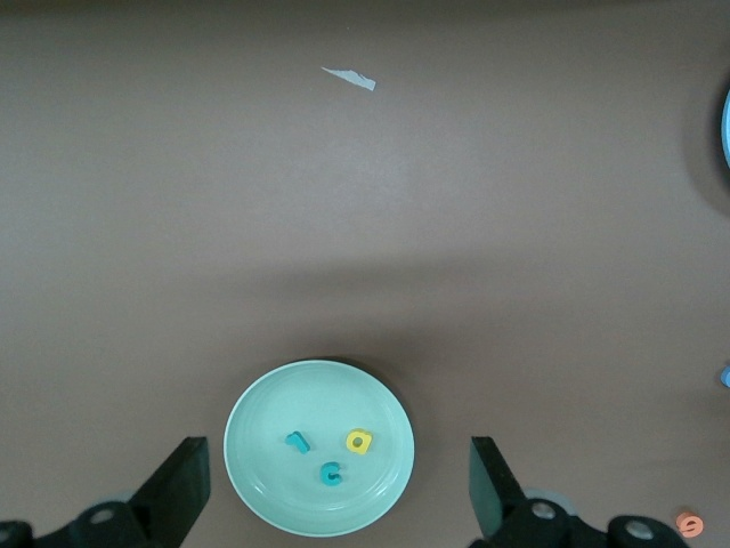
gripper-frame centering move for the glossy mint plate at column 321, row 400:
0.04 metres to the left, then 0.09 metres down
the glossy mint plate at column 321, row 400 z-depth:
0.47 metres
